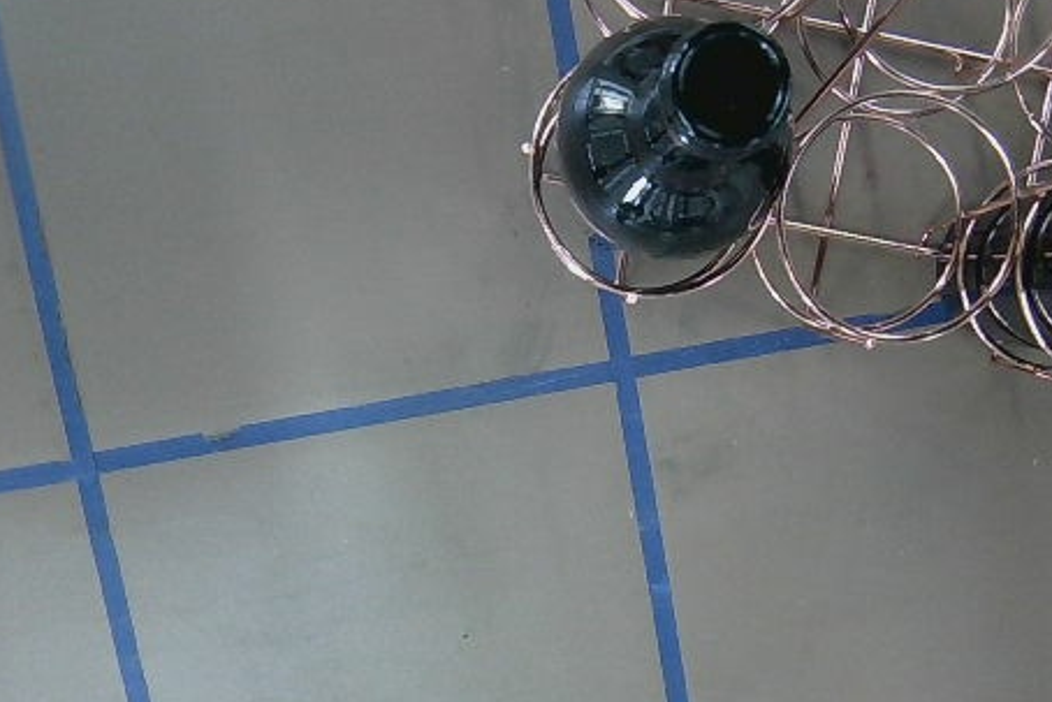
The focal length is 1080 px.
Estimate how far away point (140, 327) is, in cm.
47.4
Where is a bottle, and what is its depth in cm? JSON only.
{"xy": [677, 114], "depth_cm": 22.6}
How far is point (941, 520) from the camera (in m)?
0.50
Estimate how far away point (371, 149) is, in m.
0.47
